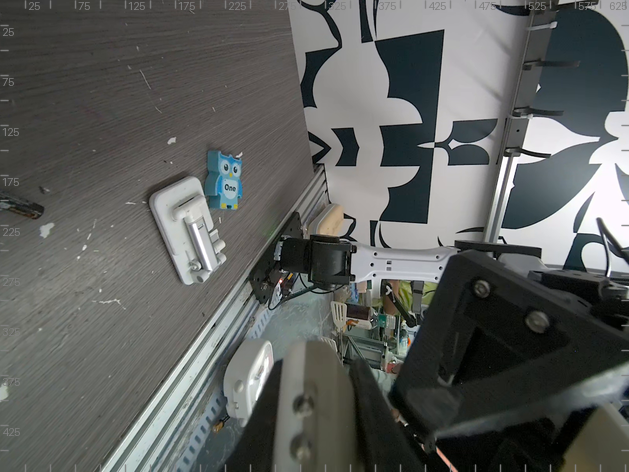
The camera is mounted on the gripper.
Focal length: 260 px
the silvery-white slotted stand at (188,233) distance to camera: 304 mm.
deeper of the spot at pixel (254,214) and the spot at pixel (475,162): The spot at pixel (475,162).
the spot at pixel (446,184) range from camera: 658 mm.
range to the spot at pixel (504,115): 537 mm.
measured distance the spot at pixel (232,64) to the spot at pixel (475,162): 552 mm.
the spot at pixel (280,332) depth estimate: 565 mm.
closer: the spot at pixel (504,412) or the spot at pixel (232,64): The spot at pixel (504,412).
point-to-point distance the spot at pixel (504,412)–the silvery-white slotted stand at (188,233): 306 mm.
